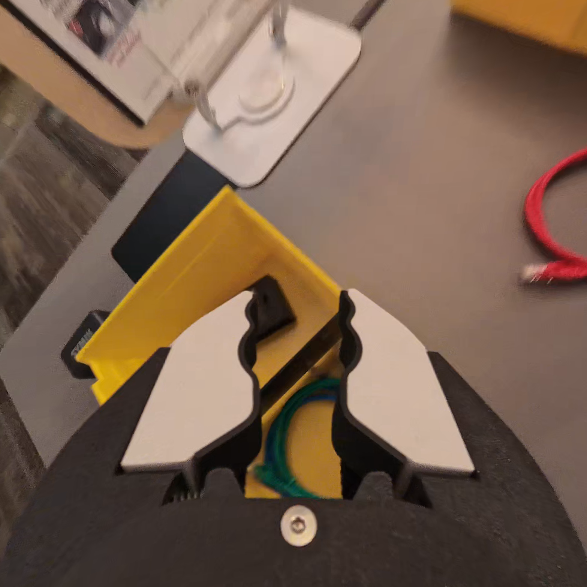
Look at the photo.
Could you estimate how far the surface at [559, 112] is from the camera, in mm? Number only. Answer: 282
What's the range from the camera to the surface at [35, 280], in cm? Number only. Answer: 172.1
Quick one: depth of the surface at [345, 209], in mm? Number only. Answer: 337
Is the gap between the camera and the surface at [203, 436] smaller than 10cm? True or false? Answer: true
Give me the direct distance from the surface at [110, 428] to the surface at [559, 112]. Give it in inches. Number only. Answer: 16.0
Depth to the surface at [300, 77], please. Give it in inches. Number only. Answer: 15.6
